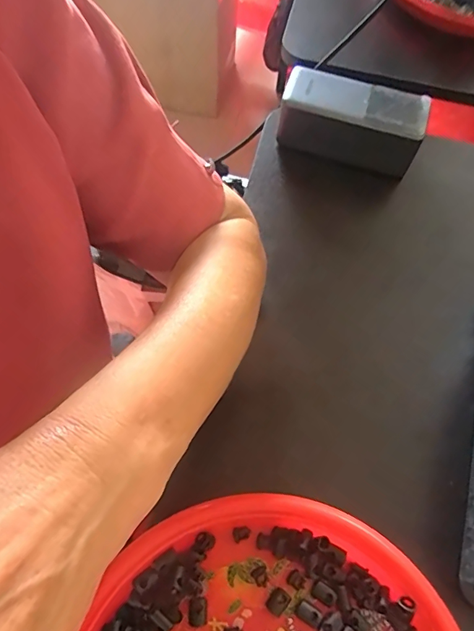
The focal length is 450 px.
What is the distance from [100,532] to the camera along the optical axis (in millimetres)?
146

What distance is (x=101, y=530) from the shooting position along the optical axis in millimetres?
146

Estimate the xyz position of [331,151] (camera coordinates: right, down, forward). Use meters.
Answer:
(0.092, -0.157, 0.438)

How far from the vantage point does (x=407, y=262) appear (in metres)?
0.409

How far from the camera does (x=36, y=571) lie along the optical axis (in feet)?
0.407

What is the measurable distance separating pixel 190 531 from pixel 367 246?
286mm

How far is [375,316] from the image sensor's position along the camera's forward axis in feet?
1.247

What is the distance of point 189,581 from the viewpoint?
10.59 inches

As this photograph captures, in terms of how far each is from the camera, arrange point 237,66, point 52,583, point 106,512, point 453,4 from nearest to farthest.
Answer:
point 52,583 → point 106,512 → point 453,4 → point 237,66

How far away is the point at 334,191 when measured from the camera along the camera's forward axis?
0.440m

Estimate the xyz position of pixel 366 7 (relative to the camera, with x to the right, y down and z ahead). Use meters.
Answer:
(0.305, -0.723, 1.089)

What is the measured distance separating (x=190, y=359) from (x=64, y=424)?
65 millimetres

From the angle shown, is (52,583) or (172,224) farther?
(172,224)

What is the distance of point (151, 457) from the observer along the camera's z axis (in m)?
0.167

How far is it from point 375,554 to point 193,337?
0.599 feet

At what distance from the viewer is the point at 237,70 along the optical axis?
1.621 m

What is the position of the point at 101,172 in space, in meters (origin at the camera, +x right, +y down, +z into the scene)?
(-0.069, -0.073, 0.235)

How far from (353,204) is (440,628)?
13.63 inches

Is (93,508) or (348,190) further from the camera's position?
(348,190)

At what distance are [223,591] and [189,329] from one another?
0.178m

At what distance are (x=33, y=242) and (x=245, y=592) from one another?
9.43 inches

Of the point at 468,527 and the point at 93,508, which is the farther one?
the point at 468,527

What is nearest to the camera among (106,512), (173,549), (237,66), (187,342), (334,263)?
(106,512)
